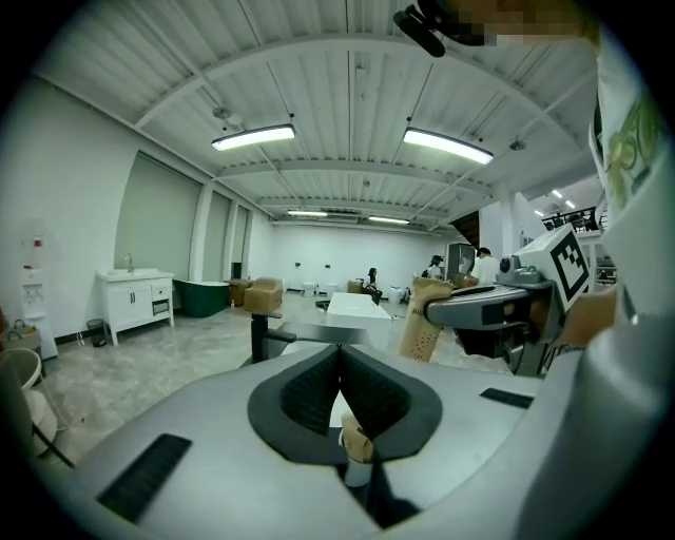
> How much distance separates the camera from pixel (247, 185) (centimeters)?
370.4 centimeters
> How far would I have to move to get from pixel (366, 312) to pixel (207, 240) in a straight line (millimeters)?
4002 millimeters
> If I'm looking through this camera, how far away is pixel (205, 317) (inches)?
97.8 inches
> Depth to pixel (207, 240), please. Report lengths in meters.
3.259 meters
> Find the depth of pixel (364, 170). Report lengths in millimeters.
2660 millimeters
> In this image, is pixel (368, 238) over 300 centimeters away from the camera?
yes
